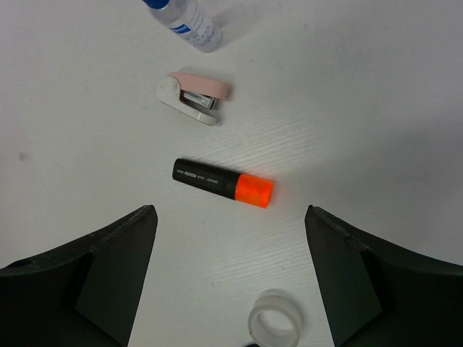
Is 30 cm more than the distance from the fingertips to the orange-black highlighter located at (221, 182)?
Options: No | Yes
Yes
